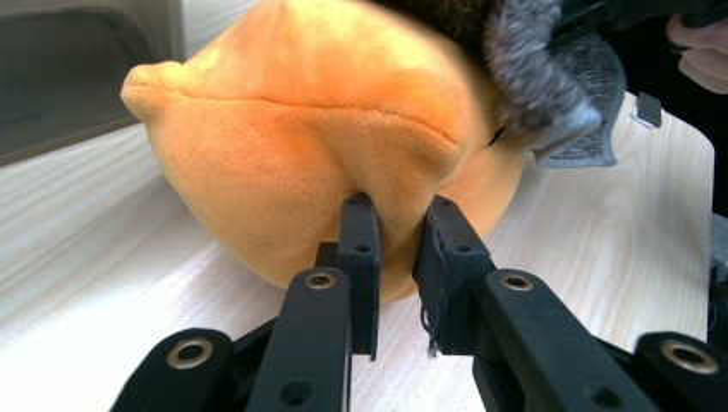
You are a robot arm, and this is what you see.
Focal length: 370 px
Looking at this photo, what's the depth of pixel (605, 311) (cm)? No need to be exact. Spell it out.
Twenty centimetres
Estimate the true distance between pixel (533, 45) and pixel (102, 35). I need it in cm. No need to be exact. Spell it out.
Twenty-six centimetres
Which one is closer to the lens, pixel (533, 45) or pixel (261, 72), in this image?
Pixel (261, 72)
